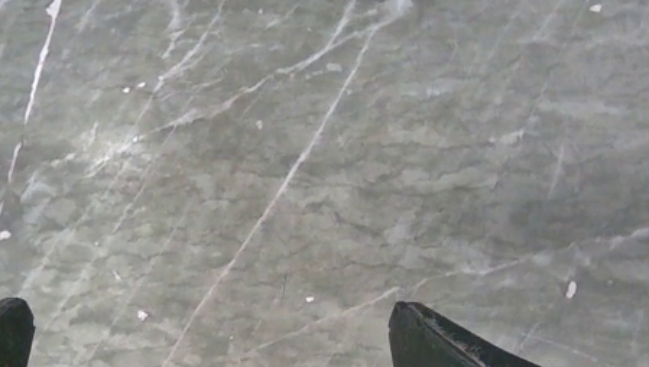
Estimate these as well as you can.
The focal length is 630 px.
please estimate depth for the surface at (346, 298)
About 33.7 cm.

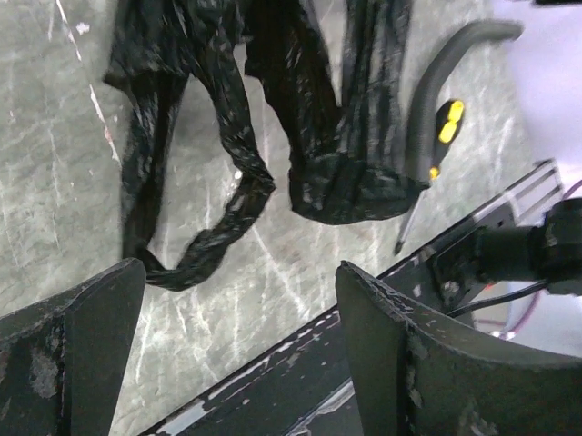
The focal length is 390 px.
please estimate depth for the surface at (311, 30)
About 15.9 cm.

